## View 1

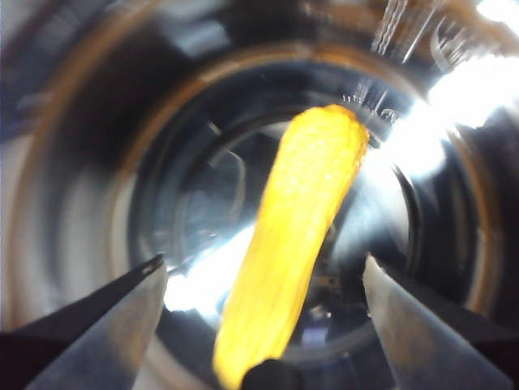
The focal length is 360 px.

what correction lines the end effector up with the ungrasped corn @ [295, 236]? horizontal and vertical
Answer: Right by 1.2 centimeters / up by 0.2 centimeters
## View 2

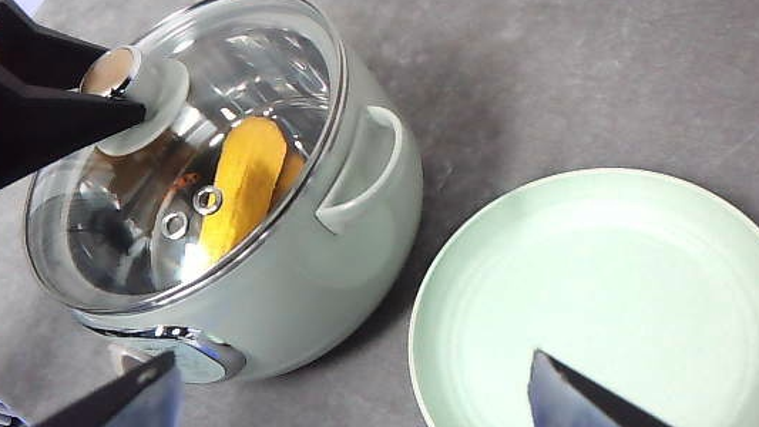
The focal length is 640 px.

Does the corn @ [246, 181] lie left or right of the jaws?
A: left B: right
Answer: A: left
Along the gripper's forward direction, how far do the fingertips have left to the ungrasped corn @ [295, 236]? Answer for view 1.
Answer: 1.9 centimeters
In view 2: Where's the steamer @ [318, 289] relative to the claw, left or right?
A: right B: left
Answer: B: left
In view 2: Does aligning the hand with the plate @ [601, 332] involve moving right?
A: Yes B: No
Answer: A: Yes
